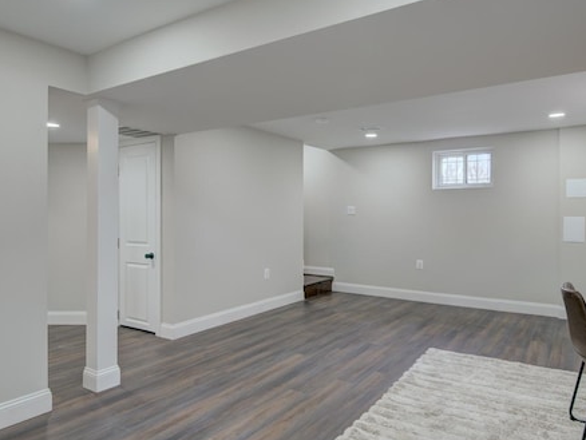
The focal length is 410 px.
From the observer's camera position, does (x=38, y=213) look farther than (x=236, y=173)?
No

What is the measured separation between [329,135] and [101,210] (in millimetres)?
3511

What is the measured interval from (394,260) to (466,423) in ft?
13.3

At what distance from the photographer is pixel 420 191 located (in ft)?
20.5

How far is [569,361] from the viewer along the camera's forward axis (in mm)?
3620

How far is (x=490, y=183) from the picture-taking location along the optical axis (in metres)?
5.67

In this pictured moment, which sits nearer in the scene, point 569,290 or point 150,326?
point 569,290

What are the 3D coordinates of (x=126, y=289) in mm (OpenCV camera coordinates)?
(-1954, 820, 4973)

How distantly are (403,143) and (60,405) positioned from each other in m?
5.44

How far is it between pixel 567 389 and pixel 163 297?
384cm

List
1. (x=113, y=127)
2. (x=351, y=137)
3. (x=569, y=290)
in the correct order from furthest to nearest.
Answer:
(x=351, y=137) > (x=113, y=127) > (x=569, y=290)

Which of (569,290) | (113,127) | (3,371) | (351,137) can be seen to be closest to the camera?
(569,290)

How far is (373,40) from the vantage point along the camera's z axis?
2.00 meters

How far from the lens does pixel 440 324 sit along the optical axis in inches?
194

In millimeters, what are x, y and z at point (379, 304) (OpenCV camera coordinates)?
(1310, 1263, 6094)

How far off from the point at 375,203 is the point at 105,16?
16.4 feet

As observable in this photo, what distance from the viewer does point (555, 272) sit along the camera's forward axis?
5181mm

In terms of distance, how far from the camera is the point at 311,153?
7.55m

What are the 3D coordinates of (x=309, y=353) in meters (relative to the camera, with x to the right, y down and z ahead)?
(0.17, 1.29, 3.95)

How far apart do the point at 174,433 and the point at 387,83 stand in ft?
8.46

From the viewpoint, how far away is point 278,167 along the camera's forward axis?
5917mm

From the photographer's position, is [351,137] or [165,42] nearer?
[165,42]

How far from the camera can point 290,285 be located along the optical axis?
6176 millimetres
